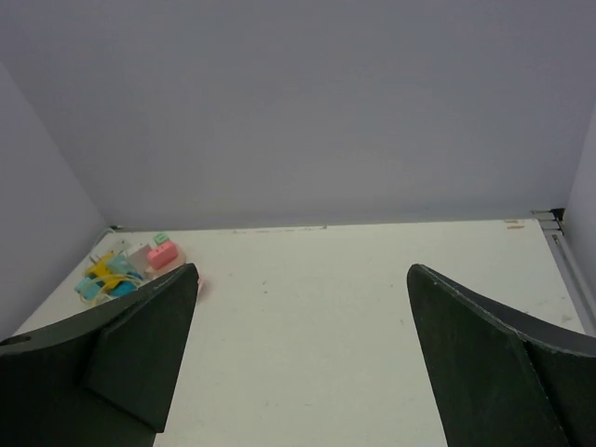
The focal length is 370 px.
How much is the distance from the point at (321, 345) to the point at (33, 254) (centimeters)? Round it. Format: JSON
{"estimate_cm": 75}
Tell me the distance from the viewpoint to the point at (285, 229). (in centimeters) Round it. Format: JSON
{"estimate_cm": 89}
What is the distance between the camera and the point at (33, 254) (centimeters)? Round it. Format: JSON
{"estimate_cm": 88}
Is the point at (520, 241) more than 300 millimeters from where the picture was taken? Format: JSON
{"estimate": true}
